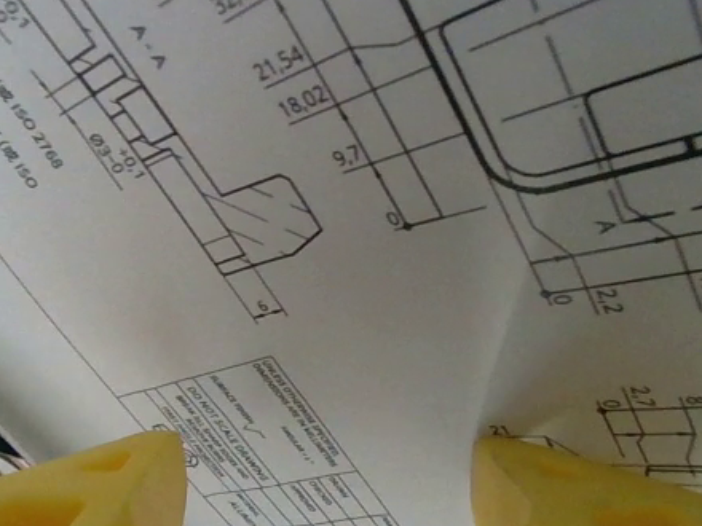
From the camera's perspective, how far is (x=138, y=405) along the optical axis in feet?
0.39

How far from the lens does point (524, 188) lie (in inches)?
2.47

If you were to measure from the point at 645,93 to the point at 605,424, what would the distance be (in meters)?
0.04

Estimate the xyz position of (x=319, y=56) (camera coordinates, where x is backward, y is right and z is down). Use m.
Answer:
(-0.061, -0.003, -0.020)

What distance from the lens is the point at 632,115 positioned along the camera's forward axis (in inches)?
2.16

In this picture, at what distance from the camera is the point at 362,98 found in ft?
0.20

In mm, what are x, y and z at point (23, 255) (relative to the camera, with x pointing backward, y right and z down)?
(-100, -54, -1)

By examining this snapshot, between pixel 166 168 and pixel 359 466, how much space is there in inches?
2.29

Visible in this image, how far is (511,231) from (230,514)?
97 millimetres

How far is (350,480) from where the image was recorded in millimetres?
108

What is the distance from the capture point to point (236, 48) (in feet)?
0.21

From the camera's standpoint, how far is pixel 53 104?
0.08 metres

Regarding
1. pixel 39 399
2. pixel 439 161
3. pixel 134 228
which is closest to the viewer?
pixel 439 161

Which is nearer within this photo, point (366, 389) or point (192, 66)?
point (192, 66)

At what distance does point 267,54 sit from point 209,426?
0.241 feet

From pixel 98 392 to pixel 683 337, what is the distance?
0.10m

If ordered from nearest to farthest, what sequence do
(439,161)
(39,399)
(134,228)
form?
(439,161), (134,228), (39,399)

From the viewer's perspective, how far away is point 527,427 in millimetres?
85

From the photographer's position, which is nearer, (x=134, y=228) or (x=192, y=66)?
(x=192, y=66)

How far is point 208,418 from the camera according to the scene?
11.2 centimetres

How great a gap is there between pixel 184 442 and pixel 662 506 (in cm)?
8.3

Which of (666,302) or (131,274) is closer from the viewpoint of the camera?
(666,302)

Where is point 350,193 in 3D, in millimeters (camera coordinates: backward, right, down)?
(-71, 0, -8)
